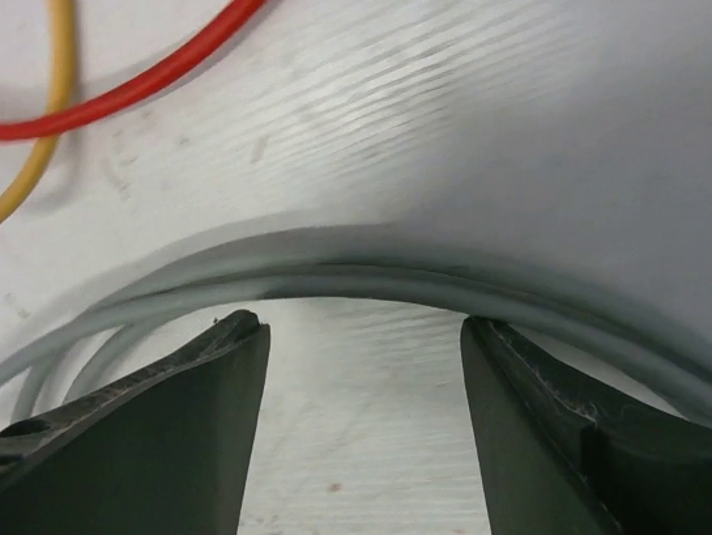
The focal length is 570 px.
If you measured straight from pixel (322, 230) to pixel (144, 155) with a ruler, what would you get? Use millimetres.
~59 mm

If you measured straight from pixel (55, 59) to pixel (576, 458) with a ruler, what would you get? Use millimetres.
~165 mm

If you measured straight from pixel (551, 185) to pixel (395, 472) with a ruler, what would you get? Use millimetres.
~104 mm

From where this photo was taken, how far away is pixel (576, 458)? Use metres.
~0.069 m

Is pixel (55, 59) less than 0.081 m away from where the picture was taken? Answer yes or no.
No

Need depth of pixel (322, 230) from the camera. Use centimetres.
~15.6 cm

